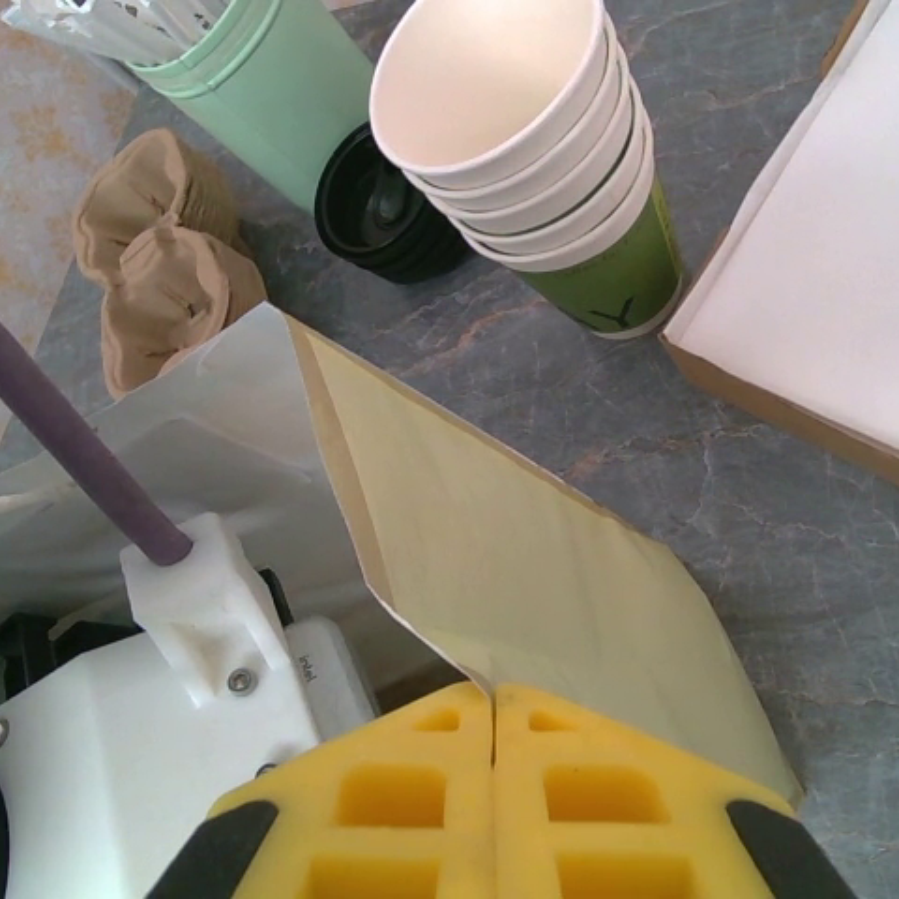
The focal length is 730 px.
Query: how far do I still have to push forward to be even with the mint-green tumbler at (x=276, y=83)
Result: 38 centimetres
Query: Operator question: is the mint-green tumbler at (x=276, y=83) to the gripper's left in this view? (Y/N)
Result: Y
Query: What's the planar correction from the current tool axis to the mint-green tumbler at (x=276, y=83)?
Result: left: 12 centimetres, up: 8 centimetres
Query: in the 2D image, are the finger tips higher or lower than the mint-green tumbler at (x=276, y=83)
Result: lower
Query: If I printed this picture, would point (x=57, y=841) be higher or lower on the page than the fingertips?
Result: lower
